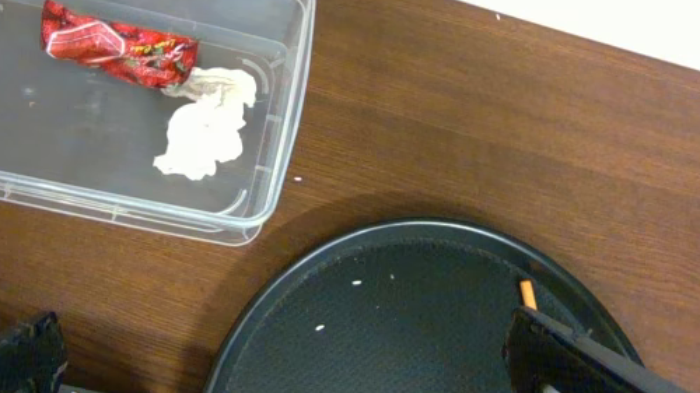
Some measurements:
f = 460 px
[request] Follow the gripper's pointing line: does it get within 0.047 m of the red wrapper? Write 1 for yes and 0 for no.
[reply] 0
[request] Would a move to the left bring the gripper in line with the white tissue? Write 1 for yes and 0 for no.
[reply] 1
[request] From the fingertips, how far forward (along the gripper axis) is the red wrapper?
[reply] 0.313 m
